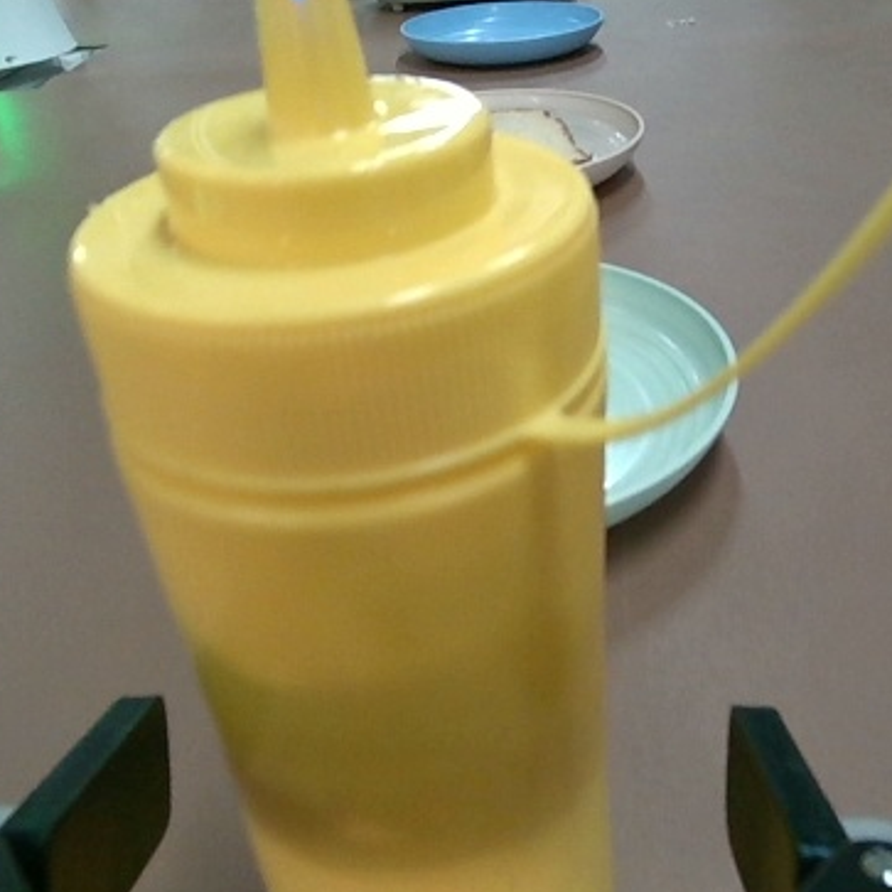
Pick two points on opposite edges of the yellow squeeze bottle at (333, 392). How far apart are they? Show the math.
True size ≈ 5.4 cm
Opposite edges: (105, 395), (604, 390)
Apparent size = √((604 - 105)² + (395 - 390)²) = 499 px
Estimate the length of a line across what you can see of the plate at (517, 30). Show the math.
True size ≈ 18.1 cm
Opposite edges: (401, 33), (593, 33)
Apparent size = 593 - 401 = 192 px
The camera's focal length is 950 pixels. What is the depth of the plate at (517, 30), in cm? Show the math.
Distance = focal length × true size / apparent size = 950 × 18.1 / 192 = 89.6 cm
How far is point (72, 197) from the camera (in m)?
0.63
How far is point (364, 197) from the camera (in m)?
0.09
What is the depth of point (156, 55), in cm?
101.1
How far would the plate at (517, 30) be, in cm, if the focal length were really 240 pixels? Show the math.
Distance = focal length × true size / apparent size = 240 × 18.1 / 192 = 22.6 cm
